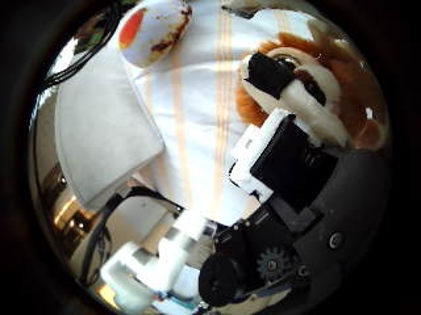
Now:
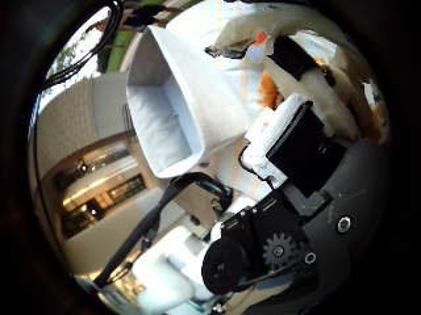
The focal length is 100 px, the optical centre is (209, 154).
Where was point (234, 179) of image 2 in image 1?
[172, 195]
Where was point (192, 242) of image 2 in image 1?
[140, 255]
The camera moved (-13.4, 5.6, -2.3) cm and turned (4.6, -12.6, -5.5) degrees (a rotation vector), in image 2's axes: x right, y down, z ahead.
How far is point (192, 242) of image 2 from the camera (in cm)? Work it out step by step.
In image 1: (140, 255)
Lens distortion: too large to triangulate
Estimated depth: about 18.6 cm
